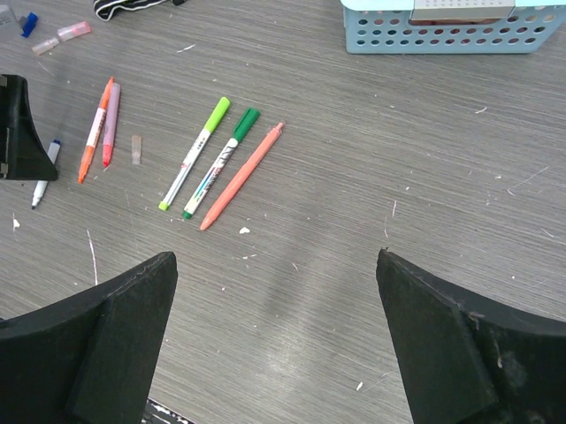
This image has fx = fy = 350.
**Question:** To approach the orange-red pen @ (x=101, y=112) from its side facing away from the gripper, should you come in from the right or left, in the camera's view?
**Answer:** left

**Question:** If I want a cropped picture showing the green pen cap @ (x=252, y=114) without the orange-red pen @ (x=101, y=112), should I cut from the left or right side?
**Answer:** left

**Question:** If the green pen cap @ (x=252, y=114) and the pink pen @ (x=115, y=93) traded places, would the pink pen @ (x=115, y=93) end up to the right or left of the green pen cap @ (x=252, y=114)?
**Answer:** right

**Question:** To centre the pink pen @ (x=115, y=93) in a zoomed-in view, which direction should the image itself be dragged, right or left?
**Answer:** right

